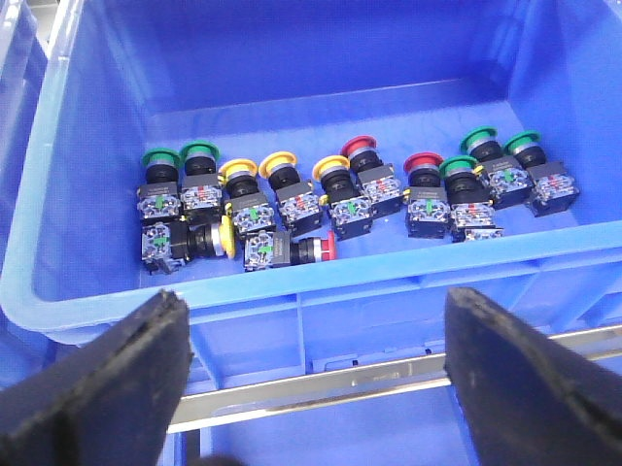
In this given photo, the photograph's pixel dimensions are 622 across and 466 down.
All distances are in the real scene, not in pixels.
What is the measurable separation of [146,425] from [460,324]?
0.217 ft

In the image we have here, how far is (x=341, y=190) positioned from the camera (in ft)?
1.428

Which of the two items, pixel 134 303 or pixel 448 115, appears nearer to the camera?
pixel 134 303

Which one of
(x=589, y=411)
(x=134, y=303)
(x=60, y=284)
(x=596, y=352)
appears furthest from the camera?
(x=596, y=352)

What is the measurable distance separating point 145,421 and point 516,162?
42.8cm

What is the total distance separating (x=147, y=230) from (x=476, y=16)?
0.387 m

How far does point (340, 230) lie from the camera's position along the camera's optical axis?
425mm

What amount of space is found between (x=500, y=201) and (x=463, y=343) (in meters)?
0.368

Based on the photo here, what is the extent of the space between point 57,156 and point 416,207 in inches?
11.08

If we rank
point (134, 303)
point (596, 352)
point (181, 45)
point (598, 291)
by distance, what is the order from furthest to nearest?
1. point (181, 45)
2. point (596, 352)
3. point (598, 291)
4. point (134, 303)

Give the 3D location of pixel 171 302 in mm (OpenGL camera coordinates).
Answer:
(-30, -19, -103)

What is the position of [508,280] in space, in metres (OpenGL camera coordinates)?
(0.116, -0.039, -0.284)

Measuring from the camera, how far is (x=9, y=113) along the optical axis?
0.334 meters

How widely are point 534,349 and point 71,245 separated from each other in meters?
0.279

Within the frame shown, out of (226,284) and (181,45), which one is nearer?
(226,284)

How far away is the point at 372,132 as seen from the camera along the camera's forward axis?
0.514 m

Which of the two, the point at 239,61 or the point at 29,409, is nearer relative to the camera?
the point at 29,409

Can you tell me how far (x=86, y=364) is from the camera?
78 mm

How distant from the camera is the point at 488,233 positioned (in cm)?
40.6

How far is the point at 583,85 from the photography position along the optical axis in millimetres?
414

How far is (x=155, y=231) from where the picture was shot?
405 millimetres

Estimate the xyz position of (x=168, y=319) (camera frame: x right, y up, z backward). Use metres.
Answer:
(-0.030, -0.022, -0.100)

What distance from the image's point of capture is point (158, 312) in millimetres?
98
